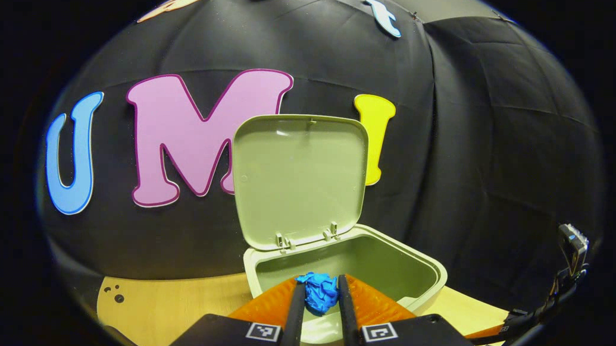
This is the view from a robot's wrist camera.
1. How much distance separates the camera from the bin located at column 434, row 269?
16.2 centimeters.
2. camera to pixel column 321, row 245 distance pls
26.0 centimeters.
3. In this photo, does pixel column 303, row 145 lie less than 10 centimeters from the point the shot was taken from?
No.
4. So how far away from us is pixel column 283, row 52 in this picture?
35.8 centimeters.
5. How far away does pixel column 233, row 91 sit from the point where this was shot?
33.9 centimeters.
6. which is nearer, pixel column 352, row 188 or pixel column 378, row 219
Pixel column 352, row 188.
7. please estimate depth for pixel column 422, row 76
54.3 centimeters.
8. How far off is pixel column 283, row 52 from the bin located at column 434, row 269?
53.3 centimeters.
